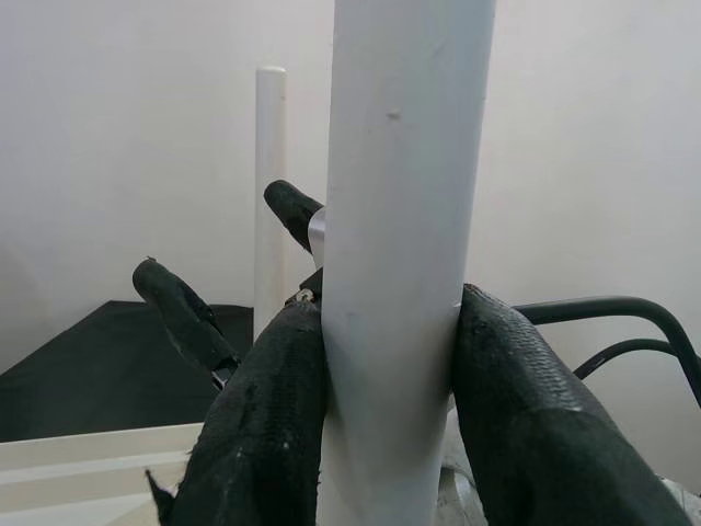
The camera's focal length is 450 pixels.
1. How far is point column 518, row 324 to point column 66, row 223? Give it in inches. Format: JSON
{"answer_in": 37.0}
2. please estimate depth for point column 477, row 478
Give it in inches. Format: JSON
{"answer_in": 2.7}
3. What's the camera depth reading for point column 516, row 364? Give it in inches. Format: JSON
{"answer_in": 2.6}
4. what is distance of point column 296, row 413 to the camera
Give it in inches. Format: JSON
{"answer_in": 2.5}
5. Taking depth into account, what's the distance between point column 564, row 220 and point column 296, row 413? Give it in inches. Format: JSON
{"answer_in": 36.1}
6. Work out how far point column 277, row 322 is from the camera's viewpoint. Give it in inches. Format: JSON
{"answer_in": 3.3}
